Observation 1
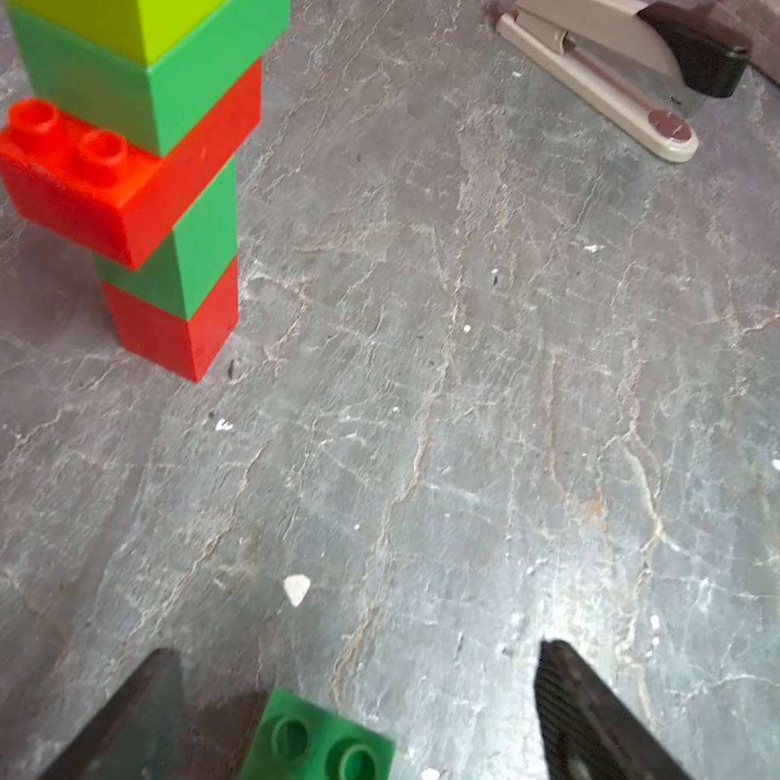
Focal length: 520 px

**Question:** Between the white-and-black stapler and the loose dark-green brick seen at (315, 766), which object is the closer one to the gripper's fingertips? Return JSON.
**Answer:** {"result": "loose dark-green brick"}

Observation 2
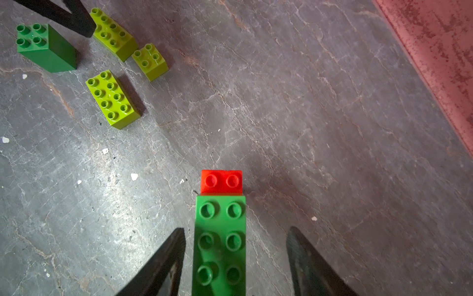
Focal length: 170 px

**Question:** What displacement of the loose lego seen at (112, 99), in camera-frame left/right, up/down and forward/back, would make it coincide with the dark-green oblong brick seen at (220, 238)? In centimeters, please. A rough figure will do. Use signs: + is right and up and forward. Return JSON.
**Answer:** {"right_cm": 14, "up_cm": -10, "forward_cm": -11}

